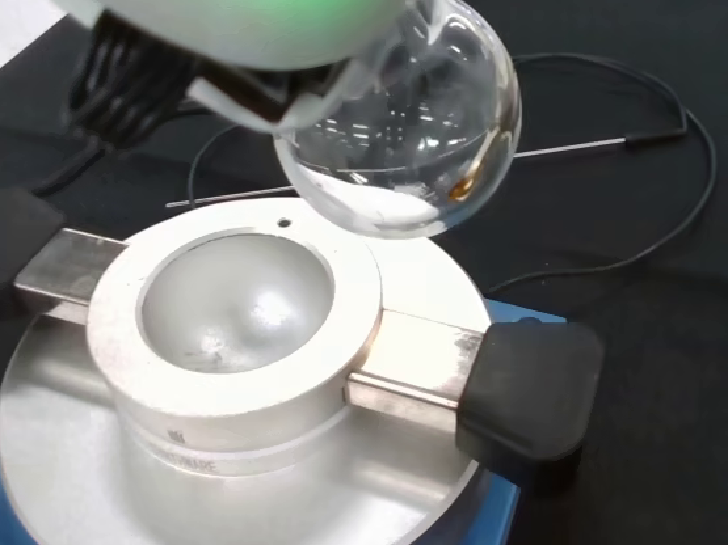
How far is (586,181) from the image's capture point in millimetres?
414

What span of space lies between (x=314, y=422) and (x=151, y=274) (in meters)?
0.06

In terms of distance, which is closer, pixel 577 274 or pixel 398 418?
pixel 398 418

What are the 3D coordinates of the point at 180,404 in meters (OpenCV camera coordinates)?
(-0.043, 0.031, 0.190)

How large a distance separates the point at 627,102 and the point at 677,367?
190mm

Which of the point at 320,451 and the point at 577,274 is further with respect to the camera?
the point at 577,274

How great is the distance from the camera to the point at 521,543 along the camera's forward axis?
0.28 metres

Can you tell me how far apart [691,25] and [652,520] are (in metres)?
0.35

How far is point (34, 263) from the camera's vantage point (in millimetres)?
230

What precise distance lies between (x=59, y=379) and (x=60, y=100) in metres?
0.32

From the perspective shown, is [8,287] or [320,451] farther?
[8,287]

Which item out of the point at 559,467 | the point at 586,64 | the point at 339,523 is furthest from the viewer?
the point at 586,64

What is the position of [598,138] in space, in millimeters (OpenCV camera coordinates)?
(129, -74, 439)

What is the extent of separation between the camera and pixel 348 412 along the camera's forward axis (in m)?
0.20

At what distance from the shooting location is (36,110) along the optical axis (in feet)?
1.64

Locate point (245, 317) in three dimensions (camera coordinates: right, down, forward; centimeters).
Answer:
(-3.4, 1.3, 22.9)

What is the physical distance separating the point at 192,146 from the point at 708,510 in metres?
0.32

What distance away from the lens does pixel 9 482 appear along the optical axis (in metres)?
0.21

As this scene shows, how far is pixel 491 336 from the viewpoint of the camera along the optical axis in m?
0.20

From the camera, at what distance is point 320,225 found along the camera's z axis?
0.743ft

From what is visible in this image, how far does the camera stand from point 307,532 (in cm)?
19.2

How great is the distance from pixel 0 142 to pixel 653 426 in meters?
0.39

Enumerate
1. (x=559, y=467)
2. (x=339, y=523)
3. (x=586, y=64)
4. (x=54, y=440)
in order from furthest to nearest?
(x=586, y=64) → (x=54, y=440) → (x=339, y=523) → (x=559, y=467)
